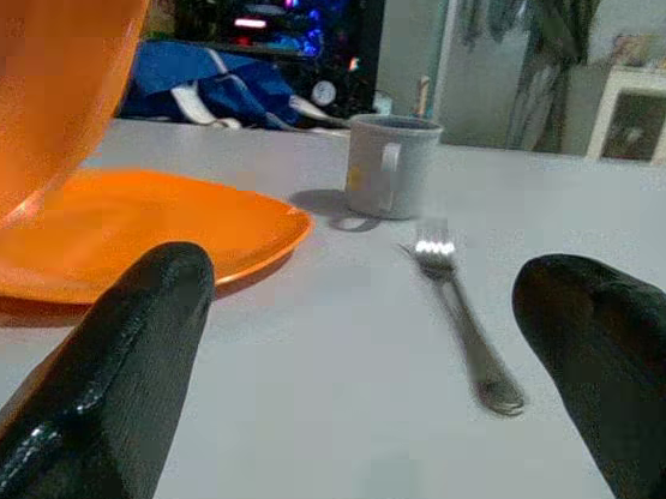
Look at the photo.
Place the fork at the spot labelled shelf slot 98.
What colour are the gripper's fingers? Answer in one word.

Black

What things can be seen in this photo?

A fork, a mug, an orange plate, another orange object, blue fabric and a computer with coloured lights are in view.

depth from camera for the orange plate at 129,230

~350 millimeters

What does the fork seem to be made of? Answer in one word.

Metal

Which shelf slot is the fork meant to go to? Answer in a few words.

Shelf slot 98

